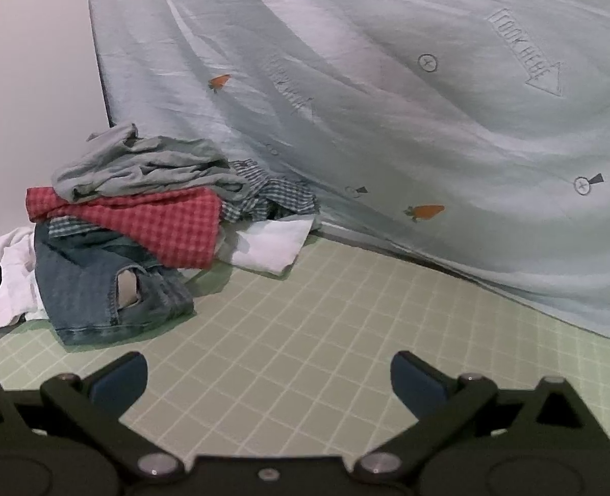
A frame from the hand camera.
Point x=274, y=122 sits 67.1 centimetres from the camera.
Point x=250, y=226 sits 68.0 centimetres from the camera.
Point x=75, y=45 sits 61.4 centimetres from the camera.
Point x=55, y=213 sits 46.0 centimetres from the camera.
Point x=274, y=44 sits 58.1 centimetres from the camera.
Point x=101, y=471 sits 4.6 centimetres from the camera.
